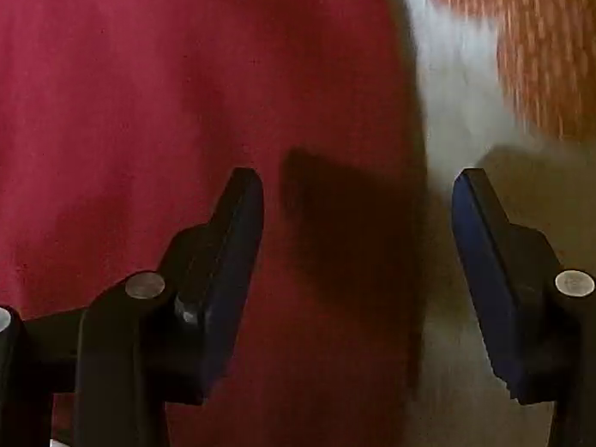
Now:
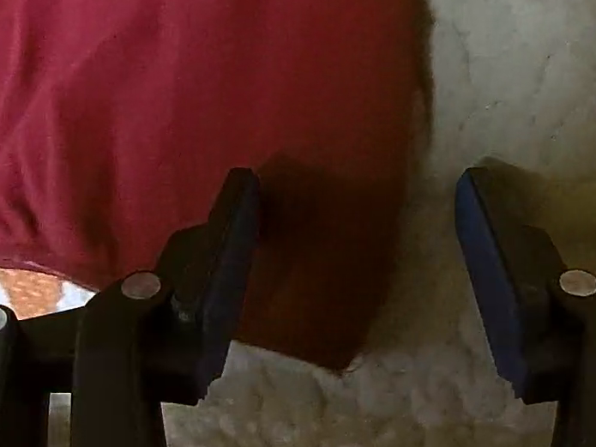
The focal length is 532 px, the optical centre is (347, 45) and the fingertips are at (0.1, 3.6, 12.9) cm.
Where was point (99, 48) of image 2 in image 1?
[56, 211]
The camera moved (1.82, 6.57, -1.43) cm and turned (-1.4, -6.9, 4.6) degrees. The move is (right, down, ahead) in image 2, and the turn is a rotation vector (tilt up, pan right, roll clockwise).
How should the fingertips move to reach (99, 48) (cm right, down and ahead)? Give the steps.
In image 1: (56, 211)
Lens distortion: too large to triangulate
Depth by eye ≈ 19.0 cm
Right of the camera ≈ -9.6 cm
Down from the camera ≈ 0.1 cm
From the fingertips = (right, down, depth) - fingertips = (-9.6, 0.1, 19.0) - (0.1, 3.6, 12.9) = (-9.7, -3.5, 6.1) cm
Between the fingers? no
